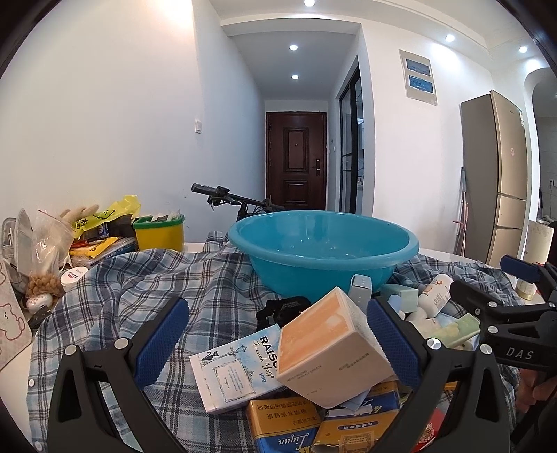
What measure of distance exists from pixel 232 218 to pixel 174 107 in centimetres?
136.8

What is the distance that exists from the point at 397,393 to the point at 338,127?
3542 mm

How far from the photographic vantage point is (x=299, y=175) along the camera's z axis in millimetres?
4158

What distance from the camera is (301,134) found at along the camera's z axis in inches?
154.31

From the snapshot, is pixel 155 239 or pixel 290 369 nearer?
pixel 290 369

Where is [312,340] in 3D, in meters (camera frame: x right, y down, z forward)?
(0.021, 0.064, 0.118)

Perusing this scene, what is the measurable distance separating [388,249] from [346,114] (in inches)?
109.96

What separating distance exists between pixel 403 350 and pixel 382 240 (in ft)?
1.320

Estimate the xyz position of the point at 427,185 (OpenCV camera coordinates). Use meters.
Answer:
(1.240, -0.412, 1.435)

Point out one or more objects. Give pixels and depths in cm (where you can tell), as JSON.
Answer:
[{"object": "gold tin", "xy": [285, 428]}, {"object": "yellow tub", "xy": [160, 233], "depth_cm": 47.6}, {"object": "plaid cloth", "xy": [139, 296], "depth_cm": 29.5}, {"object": "beige box", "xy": [331, 348], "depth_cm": 10.3}, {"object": "blue-and-white carton", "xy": [236, 369], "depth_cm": 14.8}]

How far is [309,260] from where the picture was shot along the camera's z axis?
0.239 meters

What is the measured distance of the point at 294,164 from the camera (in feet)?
13.467

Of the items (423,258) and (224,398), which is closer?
(224,398)

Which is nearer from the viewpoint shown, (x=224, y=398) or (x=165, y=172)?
(x=224, y=398)

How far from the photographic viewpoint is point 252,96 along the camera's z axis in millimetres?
2688

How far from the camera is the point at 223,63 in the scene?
4.782ft

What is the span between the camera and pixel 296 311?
23.7 cm

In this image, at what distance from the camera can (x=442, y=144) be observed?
4.282ft
